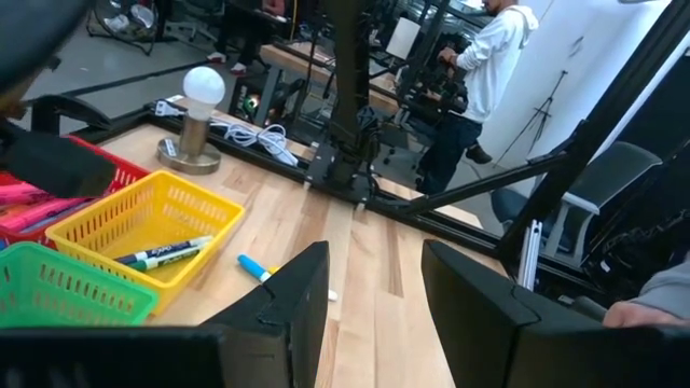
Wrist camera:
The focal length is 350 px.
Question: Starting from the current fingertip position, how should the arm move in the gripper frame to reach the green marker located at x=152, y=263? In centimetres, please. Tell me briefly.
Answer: Estimate: 21.0 centimeters left, 12.9 centimeters down and 21.3 centimeters forward.

